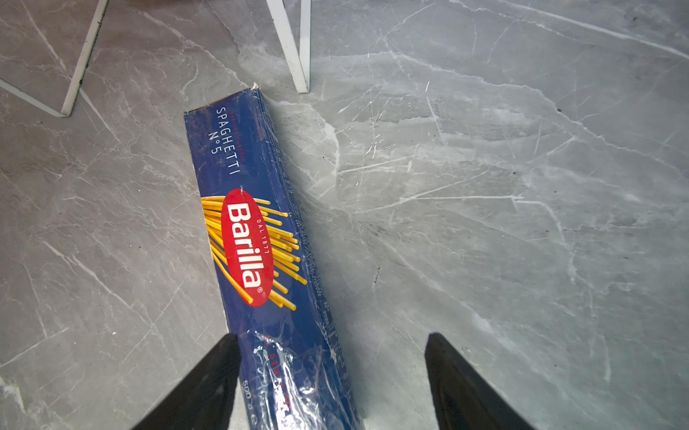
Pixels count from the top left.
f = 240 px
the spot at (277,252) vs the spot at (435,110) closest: the spot at (277,252)
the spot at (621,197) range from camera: 0.19 meters
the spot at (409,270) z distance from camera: 0.19 meters
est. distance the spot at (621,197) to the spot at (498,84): 0.13 meters
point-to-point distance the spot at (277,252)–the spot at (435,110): 0.19 meters
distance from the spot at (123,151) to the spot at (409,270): 0.31 meters
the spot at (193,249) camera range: 0.22 meters
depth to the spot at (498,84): 0.23 meters
